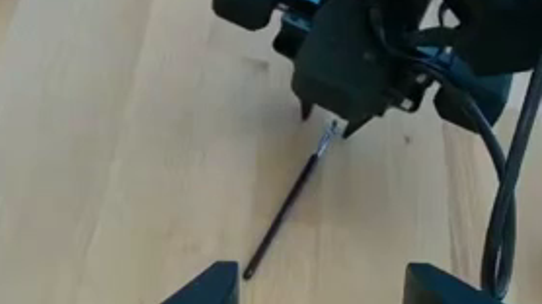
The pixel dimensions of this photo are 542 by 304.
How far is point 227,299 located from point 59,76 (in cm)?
38.0

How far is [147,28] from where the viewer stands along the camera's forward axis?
0.474 m

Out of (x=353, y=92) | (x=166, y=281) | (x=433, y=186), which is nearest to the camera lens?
(x=353, y=92)

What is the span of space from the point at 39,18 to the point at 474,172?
0.339 m

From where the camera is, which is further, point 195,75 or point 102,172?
point 195,75

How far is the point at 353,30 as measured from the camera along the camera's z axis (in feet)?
1.140

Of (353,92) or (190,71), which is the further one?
(190,71)

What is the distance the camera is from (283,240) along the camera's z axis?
40.9 centimetres

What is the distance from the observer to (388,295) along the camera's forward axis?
40.6 centimetres

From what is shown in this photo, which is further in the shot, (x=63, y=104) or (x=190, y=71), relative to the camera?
(x=190, y=71)

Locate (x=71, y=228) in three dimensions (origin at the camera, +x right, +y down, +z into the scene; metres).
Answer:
(-0.122, 0.047, 0.380)

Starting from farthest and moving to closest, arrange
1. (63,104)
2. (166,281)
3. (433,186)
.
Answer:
(433,186) > (63,104) > (166,281)

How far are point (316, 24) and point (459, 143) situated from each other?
7.56 inches

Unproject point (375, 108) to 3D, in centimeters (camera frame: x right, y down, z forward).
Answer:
(5.8, -2.4, 35.3)

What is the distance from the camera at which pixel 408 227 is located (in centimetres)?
43.6

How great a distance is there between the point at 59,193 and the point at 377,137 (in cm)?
22.8

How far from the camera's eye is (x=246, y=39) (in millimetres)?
491

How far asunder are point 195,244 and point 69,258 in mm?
76

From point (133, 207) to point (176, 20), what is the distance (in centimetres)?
16.3

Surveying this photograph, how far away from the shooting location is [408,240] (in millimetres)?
430

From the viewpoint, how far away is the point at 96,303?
1.180 feet

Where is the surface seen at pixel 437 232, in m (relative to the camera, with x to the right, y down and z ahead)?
(0.116, 0.057, 0.439)

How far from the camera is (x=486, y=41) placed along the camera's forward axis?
29.3 cm
